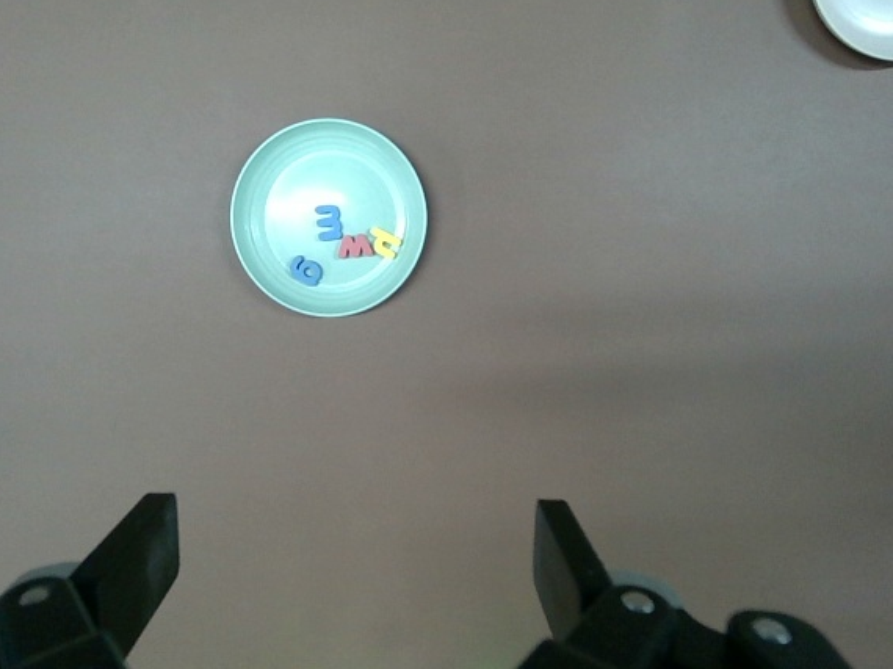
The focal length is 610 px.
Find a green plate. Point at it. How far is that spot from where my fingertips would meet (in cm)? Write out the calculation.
Where the fingertips would meet: pixel (358, 529), depth ≈ 16.4 cm
Green plate: pixel (326, 199), depth ≈ 63.3 cm
Ahead = object depth - fingertip depth = 63.3 - 16.4 = 46.9 cm
Right of the fingertips ≈ -6.2 cm
Down from the fingertips ≈ -16.6 cm
Distance = √(ahead² + right² + down²) = √(46.9² + (-6.2)² + (-16.6)²) = 50.1 cm
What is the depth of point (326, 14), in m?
0.619
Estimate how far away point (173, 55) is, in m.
0.625
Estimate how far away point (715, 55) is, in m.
0.618
